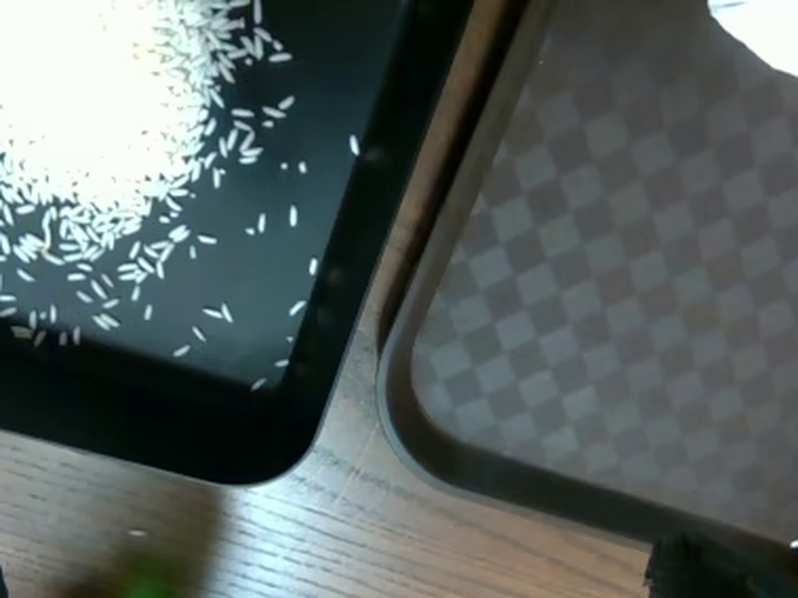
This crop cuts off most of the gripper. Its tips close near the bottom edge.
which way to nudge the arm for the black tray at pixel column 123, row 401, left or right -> Left
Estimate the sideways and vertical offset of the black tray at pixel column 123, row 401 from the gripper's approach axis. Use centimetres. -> 6.7 centimetres left, 5.2 centimetres down
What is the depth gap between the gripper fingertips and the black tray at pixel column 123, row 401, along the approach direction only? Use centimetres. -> About 12.7 centimetres
